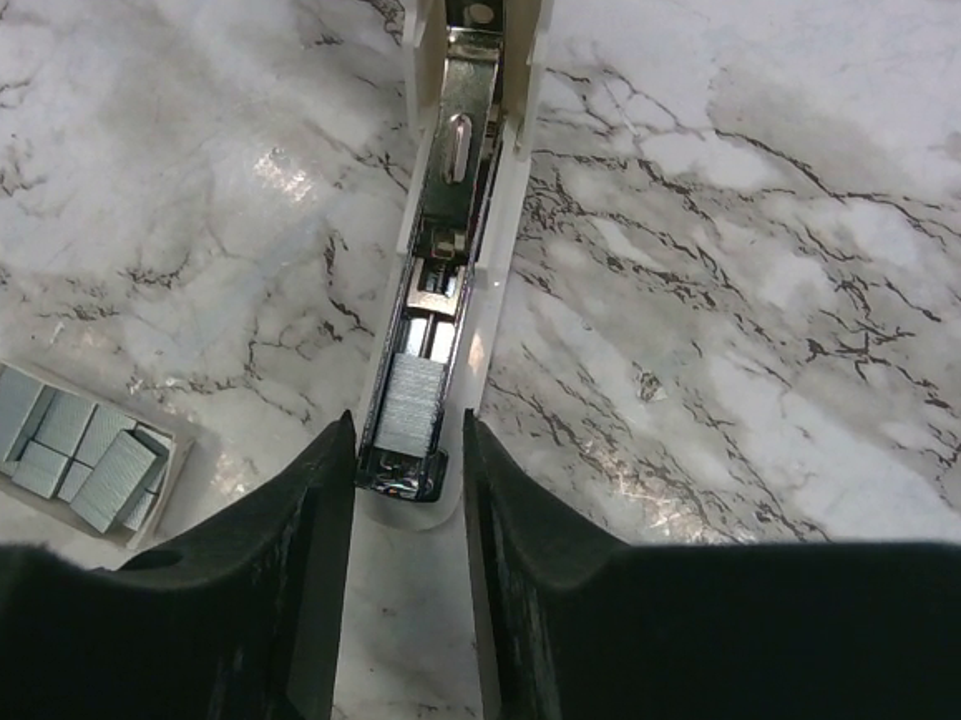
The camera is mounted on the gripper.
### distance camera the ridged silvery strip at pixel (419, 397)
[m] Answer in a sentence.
The distance from the camera to the ridged silvery strip at pixel (419, 397) is 0.148 m.

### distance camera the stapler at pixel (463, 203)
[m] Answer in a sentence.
The distance from the camera to the stapler at pixel (463, 203) is 0.140 m.

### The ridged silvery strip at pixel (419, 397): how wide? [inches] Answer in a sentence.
To grasp the ridged silvery strip at pixel (419, 397), the gripper must open about 0.5 in.

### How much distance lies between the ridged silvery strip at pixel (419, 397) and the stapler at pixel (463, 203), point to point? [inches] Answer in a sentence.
distance from the ridged silvery strip at pixel (419, 397) to the stapler at pixel (463, 203) is roughly 1.7 in

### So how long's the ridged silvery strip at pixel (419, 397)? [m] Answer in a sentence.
The true length of the ridged silvery strip at pixel (419, 397), not its pixel size, is 0.022 m.

